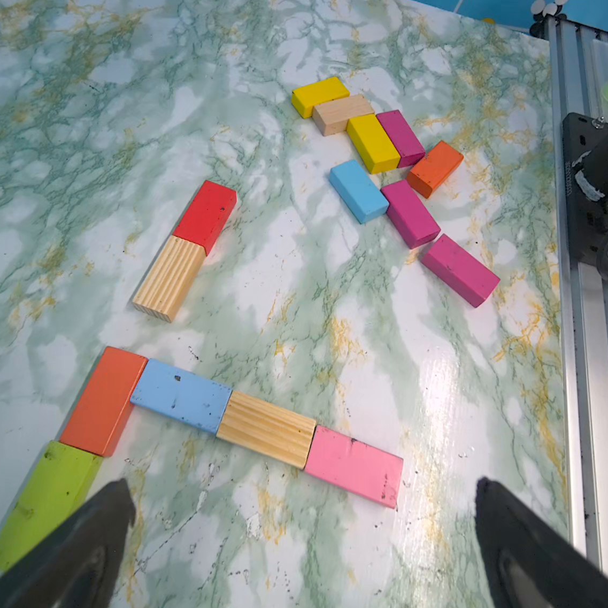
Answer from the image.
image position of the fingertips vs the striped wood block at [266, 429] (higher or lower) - lower
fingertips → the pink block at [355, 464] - 14.7 cm
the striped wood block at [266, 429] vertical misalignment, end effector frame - 8.9 cm down
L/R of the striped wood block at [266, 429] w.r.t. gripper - left
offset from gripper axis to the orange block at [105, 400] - 12.1 cm left and 7.0 cm down
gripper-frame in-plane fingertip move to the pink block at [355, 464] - 3.8 cm right and 10.4 cm down
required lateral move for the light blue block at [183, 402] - left
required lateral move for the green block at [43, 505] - left
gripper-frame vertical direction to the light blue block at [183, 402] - down
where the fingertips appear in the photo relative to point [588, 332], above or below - below
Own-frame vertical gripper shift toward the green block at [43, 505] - down
